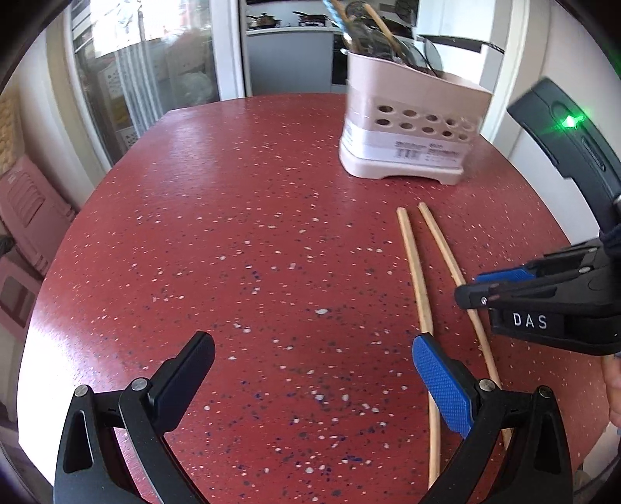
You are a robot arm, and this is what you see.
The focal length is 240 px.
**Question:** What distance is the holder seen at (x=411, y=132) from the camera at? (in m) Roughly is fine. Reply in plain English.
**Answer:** 0.20 m.

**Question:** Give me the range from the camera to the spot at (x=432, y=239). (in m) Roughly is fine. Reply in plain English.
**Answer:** 0.20 m.

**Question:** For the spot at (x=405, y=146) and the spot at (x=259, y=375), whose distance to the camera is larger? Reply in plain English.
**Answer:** That would be the spot at (x=405, y=146).

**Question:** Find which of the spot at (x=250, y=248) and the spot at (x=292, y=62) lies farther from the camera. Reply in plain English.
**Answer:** The spot at (x=292, y=62), by depth.

